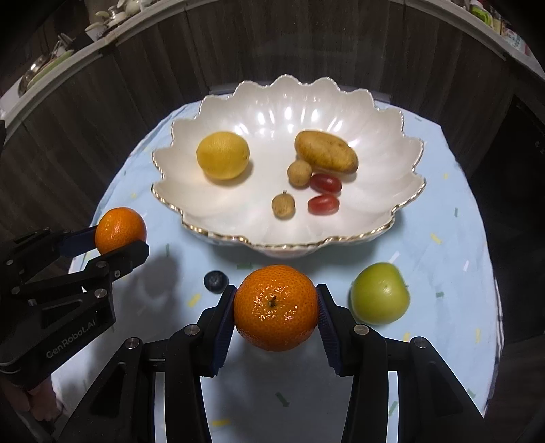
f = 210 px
Is the spot at pixel (364,332) set back farther from the camera than the spot at pixel (271,259)? (yes/no)
No.
I'm trying to tell which is farther from the camera, the spot at pixel (258,351) or the spot at pixel (192,124).
The spot at pixel (192,124).
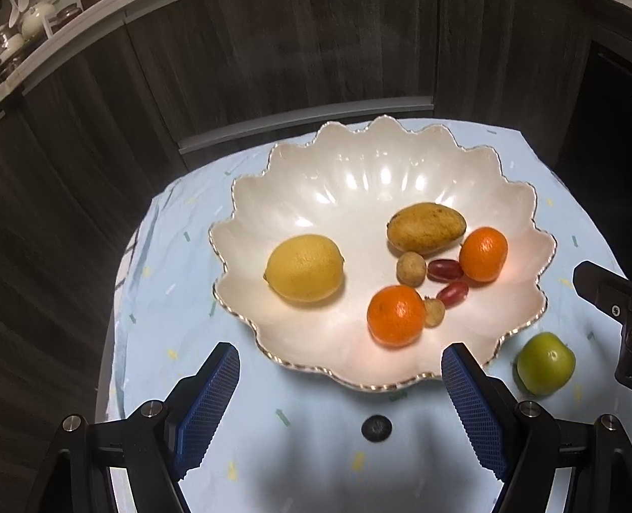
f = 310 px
Is the spot at pixel (362,130) set back farther from the camera than the spot at pixel (579,131)? (yes/no)
No.
I'm trying to tell which is farther from the camera, the spot at pixel (302,451) or the spot at pixel (404,212).
The spot at pixel (404,212).
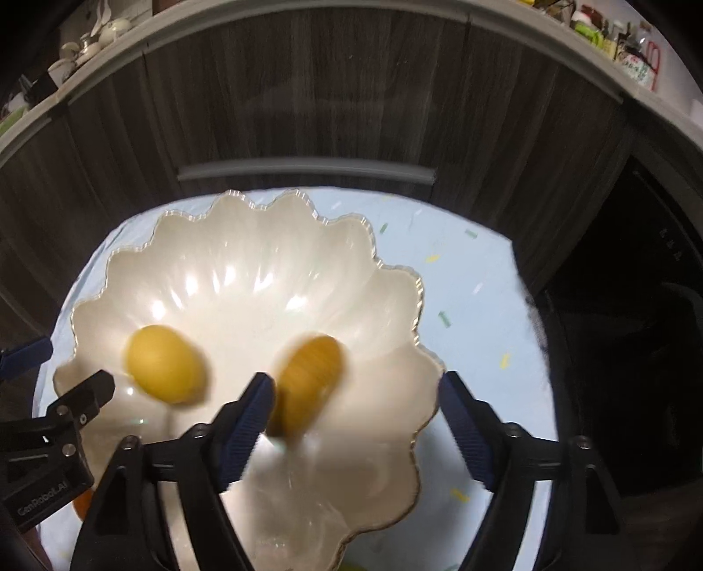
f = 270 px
Is the spot at pixel (207,339) set back farther from the camera than the spot at pixel (190,195)? (yes/no)
No.
I'm trying to tell which is farther from the camera, the spot at pixel (362,135) or the spot at pixel (470,508).
The spot at pixel (362,135).
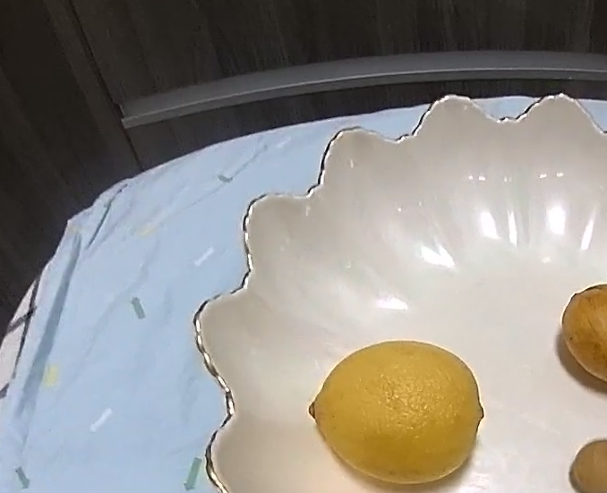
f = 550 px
Is the spot at pixel (46,47) set back farther from the camera than the spot at pixel (455,172)? (yes/no)
Yes.
I'm trying to tell which is farther from the camera, the spot at pixel (289,471) or the spot at pixel (574,72).
The spot at pixel (574,72).
